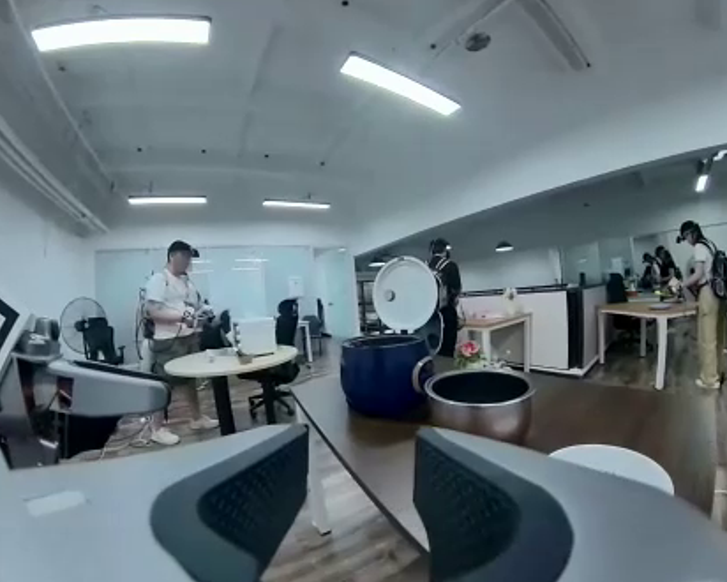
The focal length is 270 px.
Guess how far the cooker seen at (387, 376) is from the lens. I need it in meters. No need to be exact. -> Its depth is about 0.69 meters.
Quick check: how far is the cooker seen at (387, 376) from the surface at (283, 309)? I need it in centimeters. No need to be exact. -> Around 203 centimeters, point to point.
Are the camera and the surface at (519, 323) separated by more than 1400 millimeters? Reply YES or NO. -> YES
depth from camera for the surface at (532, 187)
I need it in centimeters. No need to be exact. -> It's about 274 centimeters away.
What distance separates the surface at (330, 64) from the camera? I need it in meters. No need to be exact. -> Estimated at 2.49 meters.
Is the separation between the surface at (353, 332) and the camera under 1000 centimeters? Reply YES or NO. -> YES
